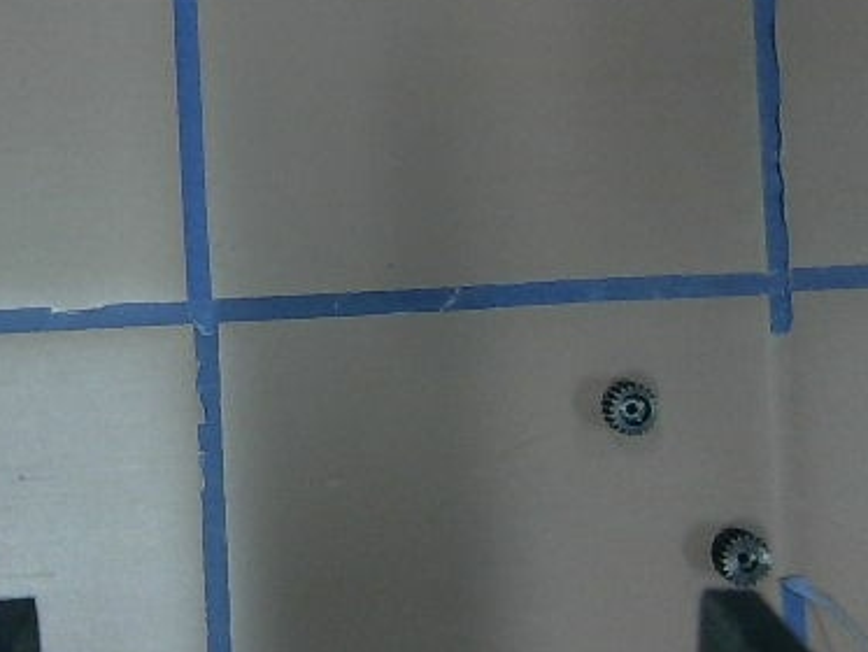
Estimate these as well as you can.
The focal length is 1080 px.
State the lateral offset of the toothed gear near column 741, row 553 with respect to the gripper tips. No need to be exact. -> right 18 cm
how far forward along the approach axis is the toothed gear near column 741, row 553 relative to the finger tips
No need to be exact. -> 28 cm
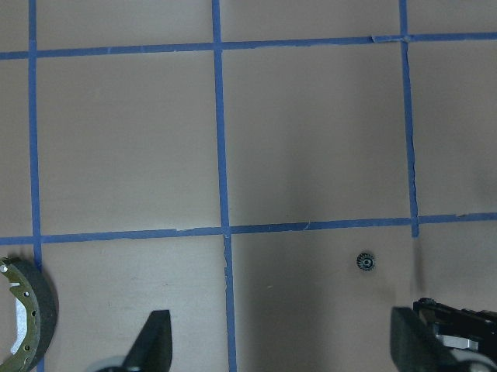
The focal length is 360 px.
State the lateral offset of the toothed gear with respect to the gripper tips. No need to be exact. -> right 13 cm
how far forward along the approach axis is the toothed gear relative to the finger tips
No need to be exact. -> 29 cm
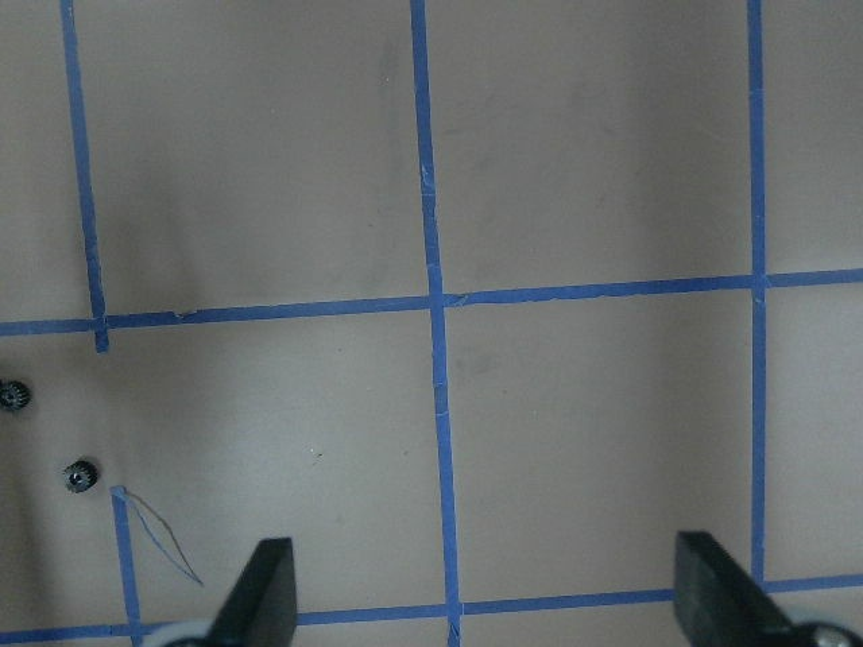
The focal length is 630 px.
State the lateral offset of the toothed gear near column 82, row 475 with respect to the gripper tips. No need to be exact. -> left 27 cm
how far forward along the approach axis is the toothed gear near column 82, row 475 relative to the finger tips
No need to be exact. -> 29 cm
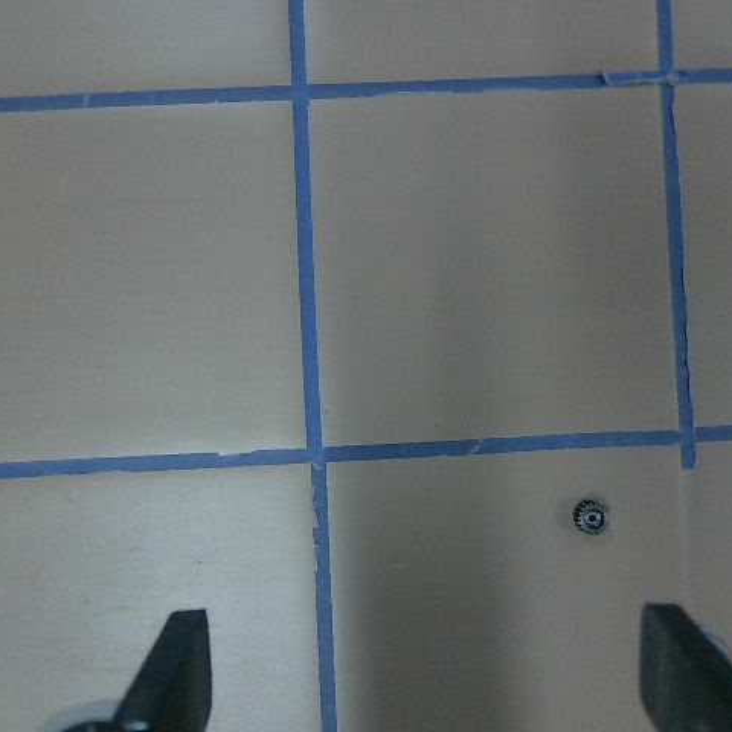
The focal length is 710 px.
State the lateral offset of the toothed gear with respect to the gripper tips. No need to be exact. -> right 13 cm
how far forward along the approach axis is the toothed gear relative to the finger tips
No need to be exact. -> 29 cm
